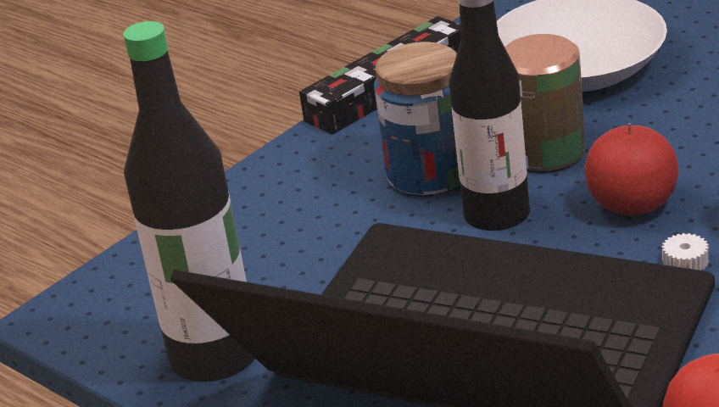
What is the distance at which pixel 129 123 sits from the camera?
3191 millimetres

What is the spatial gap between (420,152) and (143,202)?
330 millimetres

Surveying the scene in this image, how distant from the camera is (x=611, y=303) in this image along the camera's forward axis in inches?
53.84

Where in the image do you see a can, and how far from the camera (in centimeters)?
(549, 100), 152.0 centimeters

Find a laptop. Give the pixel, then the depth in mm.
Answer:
[468, 354], 1153 mm

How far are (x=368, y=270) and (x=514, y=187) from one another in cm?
14.9

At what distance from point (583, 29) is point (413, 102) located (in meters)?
0.336

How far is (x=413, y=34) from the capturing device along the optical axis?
1750mm

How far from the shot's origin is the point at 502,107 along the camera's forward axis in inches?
56.33

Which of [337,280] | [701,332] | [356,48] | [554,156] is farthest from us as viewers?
[356,48]

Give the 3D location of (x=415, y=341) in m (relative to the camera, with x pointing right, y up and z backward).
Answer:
(0.038, -0.095, -1.162)

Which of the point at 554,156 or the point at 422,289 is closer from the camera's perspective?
the point at 422,289

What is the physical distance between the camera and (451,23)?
5.776 feet

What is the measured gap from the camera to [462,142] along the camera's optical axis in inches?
57.49

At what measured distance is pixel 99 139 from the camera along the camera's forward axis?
3.154m

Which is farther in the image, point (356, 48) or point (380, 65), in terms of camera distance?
point (356, 48)

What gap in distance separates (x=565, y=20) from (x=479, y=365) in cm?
68.1

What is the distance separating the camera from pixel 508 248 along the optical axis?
1.450 m

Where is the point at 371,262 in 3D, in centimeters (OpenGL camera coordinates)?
(1.1, -5.1, -145.9)
